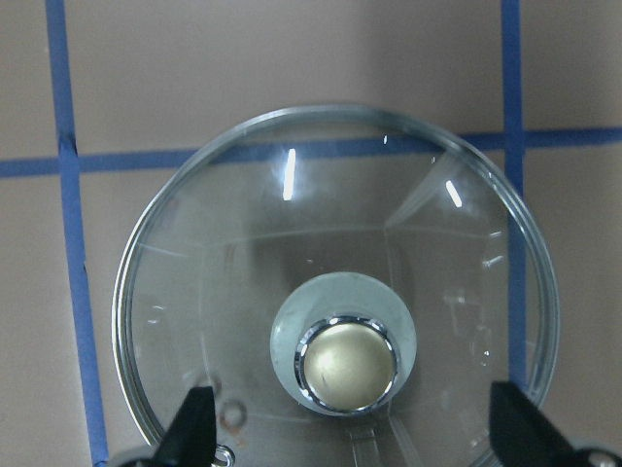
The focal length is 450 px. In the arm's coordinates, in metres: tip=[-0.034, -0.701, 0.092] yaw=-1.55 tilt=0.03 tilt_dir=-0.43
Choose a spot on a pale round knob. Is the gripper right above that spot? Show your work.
Pale round knob: at (348, 365)
Where the gripper would land: (343, 370)
Gap right in the picture ≈ 0.002 m
Gap up in the picture ≈ 0.002 m
Picture right, in the arm's axes = (cos(yaw), sin(yaw)) = (cos(-1.55), sin(-1.55)) = (0.021, -1.000)
Picture up, in the arm's axes = (-sin(yaw), cos(yaw)) = (1.000, 0.021)
Move = gap right × picture right + gap up × picture up = 0.002 × (0.021, -1.000) + 0.002 × (1.000, 0.021) = (0.002, -0.002) m
New position = tip + move = (-0.034, -0.701) + (0.002, -0.002) = (-0.032, -0.703) m
Distance to move = √(0.002² + (-0.002)²) = 0.003 m
Lined up (within 0.02 m)? 0.003 < 0.02, so yes
